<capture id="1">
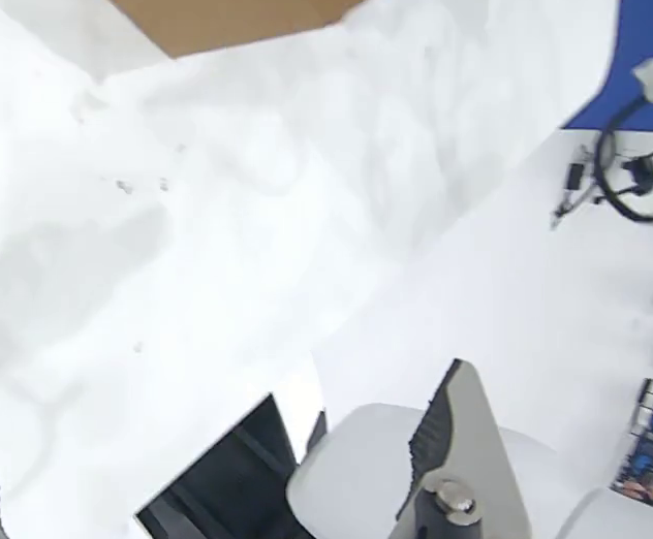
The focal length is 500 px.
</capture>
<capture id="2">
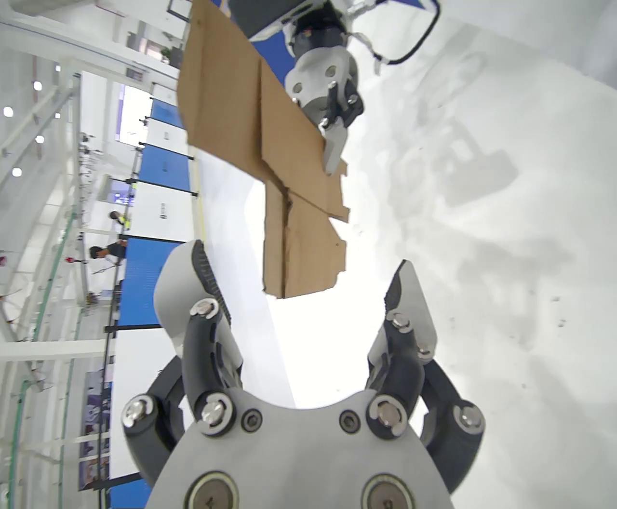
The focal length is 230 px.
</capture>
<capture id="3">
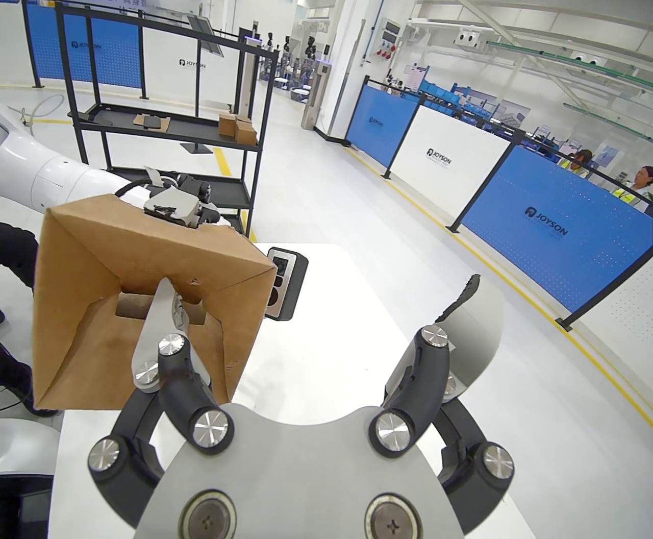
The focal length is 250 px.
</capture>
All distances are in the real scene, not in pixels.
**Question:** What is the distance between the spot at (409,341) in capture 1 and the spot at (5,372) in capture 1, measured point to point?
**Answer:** That's roughly 1.902 m.

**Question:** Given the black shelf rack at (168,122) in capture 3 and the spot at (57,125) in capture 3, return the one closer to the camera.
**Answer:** The black shelf rack at (168,122) in capture 3 is closer to the camera.

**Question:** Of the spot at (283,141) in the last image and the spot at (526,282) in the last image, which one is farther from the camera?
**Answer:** The spot at (283,141) in the last image sits farther back.

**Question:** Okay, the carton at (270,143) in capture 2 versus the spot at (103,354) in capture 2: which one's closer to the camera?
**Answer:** the carton at (270,143) in capture 2

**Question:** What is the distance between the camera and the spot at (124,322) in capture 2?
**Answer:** Depth: 2.458 m.

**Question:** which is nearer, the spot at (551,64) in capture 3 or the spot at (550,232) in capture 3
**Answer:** The spot at (550,232) in capture 3 is nearer the lens.

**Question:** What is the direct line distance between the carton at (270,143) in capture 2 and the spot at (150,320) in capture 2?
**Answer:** Around 3.072 m, point to point.

